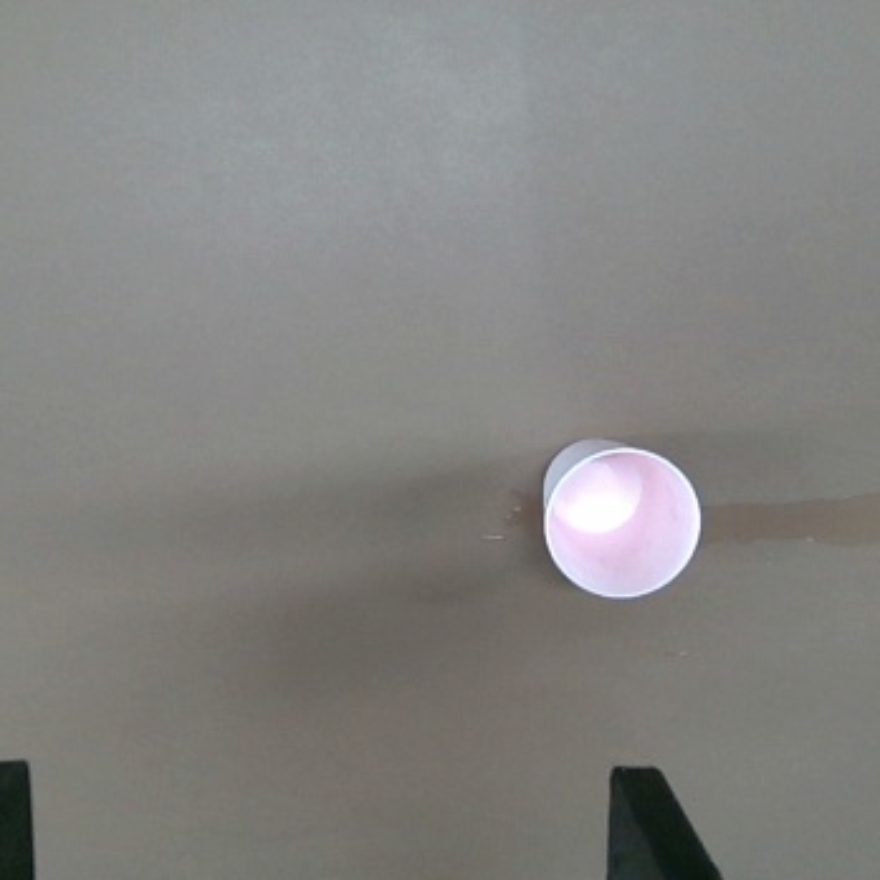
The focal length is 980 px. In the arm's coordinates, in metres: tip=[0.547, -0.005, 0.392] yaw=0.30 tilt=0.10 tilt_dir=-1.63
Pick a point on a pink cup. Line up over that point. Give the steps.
Pink cup: at (618, 507)
Going straight down, the gripper lands at: (393, 401)
Gap right in the image ≈ 0.124 m
Gap up in the image ≈ -0.058 m
Image right, in the arm's axes = (cos(yaw), sin(yaw)) = (cos(0.30), sin(0.30)) = (0.955, 0.296)
Image up, in the arm's axes = (-sin(yaw), cos(yaw)) = (-0.296, 0.955)
Move = gap right × image right + gap up × image up = 0.124 × (0.955, 0.296) + (-0.058) × (-0.296, 0.955) = (0.136, -0.019) m
New position = tip + move = (0.547, -0.005) + (0.136, -0.019) = (0.683, -0.024) m
Length of the move = √(0.136² + (-0.019)²) = 0.137 m
Lined up before the move (within 0.02 m)? 0.137 ≥ 0.02, so no
